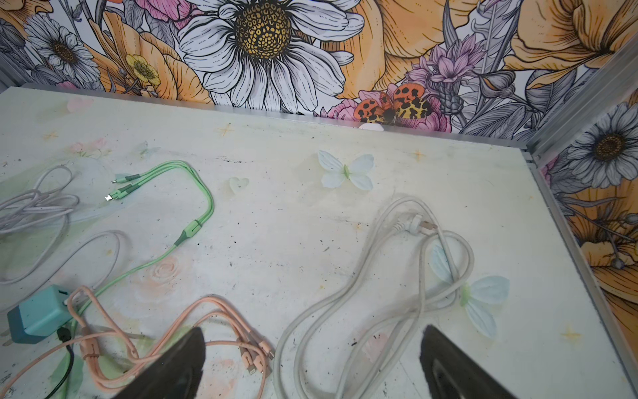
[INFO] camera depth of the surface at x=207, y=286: 0.291 meters
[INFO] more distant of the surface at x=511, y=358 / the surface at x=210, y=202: the surface at x=210, y=202
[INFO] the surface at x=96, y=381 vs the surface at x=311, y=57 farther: the surface at x=311, y=57
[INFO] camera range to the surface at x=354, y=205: 0.360 meters
